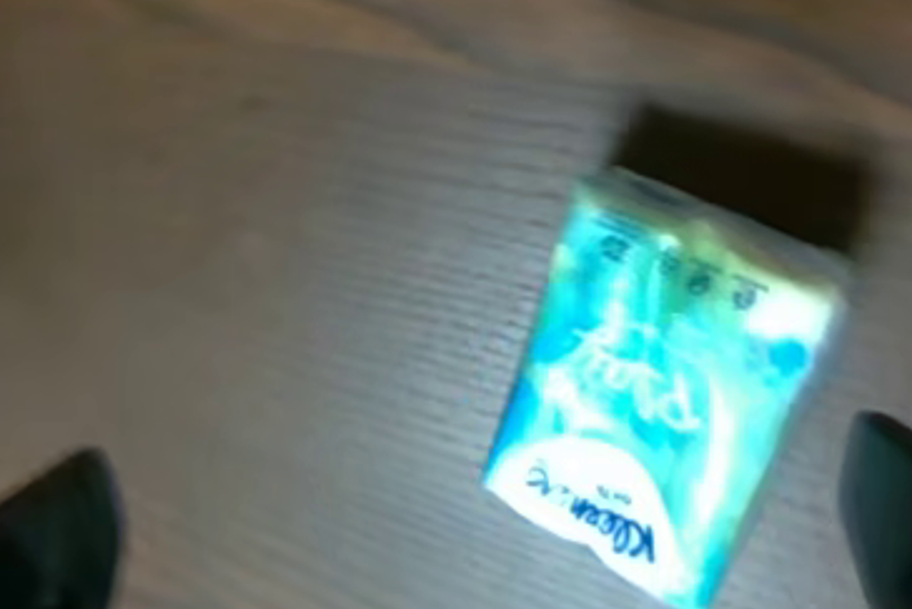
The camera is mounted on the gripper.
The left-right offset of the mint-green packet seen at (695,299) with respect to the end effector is 40mm to the right.
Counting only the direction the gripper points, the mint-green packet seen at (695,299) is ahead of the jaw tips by 49mm.
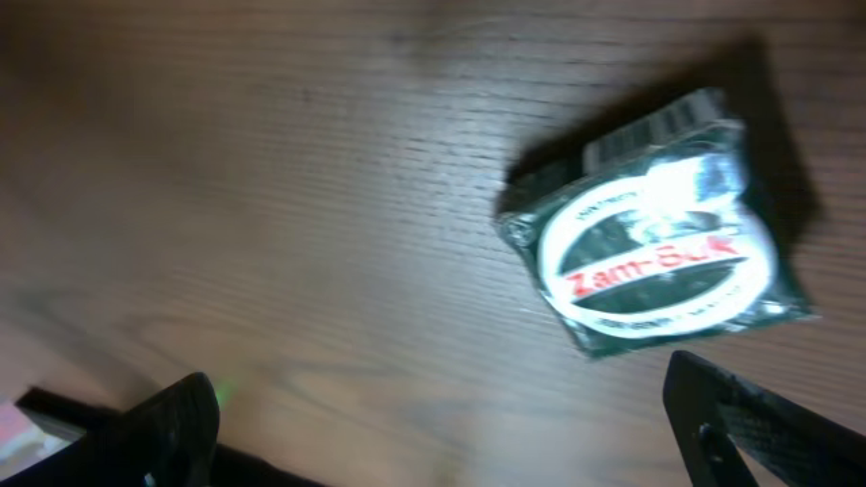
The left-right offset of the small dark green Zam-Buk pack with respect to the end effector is 54mm to the right.
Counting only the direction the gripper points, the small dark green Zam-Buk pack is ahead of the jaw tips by 30mm.
